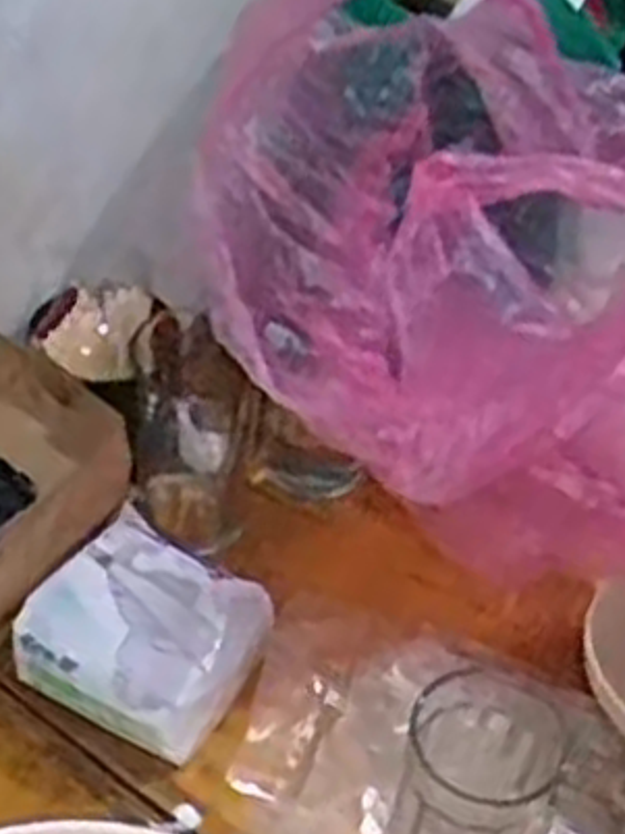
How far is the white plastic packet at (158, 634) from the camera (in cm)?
73.6
